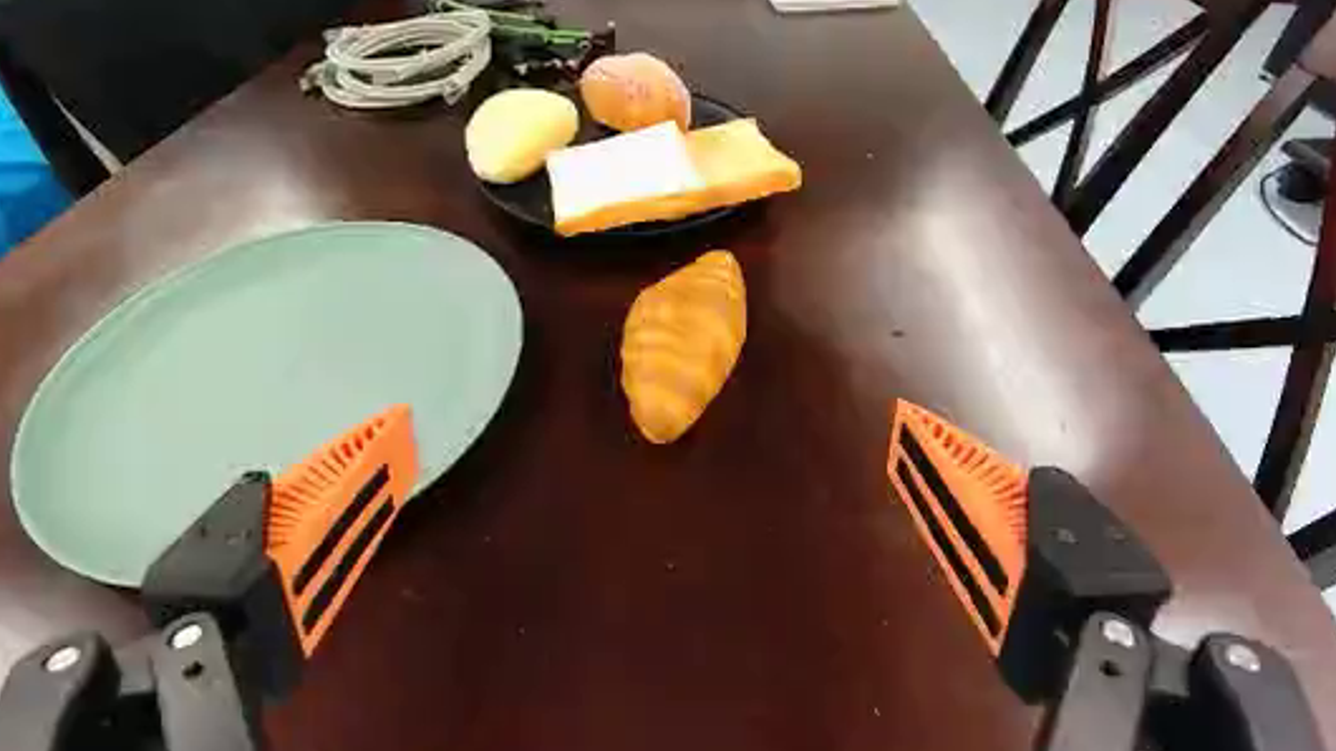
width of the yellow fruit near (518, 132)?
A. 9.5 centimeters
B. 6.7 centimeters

B. 6.7 centimeters

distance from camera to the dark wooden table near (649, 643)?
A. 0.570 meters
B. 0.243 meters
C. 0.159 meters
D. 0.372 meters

B. 0.243 meters

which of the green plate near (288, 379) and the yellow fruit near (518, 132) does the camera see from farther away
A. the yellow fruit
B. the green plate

A. the yellow fruit

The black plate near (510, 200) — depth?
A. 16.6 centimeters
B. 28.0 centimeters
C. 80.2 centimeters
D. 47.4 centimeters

D. 47.4 centimeters

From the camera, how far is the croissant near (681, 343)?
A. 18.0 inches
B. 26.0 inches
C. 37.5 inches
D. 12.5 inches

D. 12.5 inches

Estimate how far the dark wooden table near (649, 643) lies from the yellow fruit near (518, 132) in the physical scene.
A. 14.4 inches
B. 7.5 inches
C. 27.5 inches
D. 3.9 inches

A. 14.4 inches

